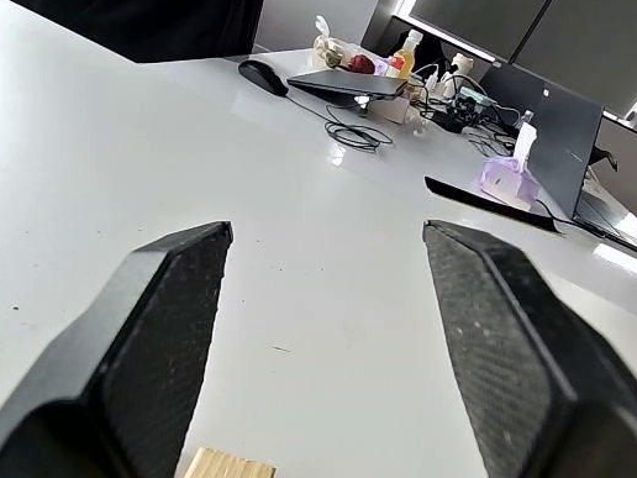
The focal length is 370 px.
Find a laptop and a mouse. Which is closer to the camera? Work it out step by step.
Laptop: pixel (564, 180), depth ≈ 83.5 cm
Mouse: pixel (259, 73), depth ≈ 70.5 cm
Depths: 70.5 < 83.5
Closer: mouse
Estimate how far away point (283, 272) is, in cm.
30.5
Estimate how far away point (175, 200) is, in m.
0.33
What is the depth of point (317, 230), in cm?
37.8
